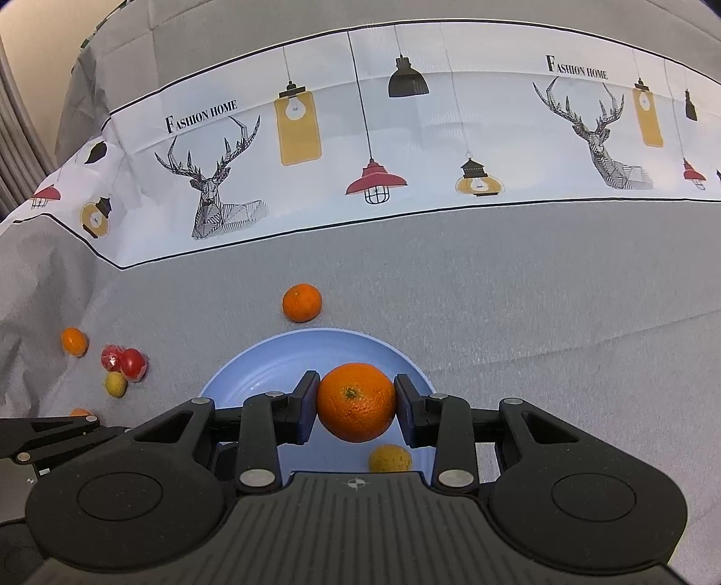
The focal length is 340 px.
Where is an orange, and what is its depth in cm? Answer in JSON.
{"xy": [356, 402], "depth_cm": 11.9}
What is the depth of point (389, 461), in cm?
19.8
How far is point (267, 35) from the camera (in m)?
0.374
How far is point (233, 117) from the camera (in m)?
0.440
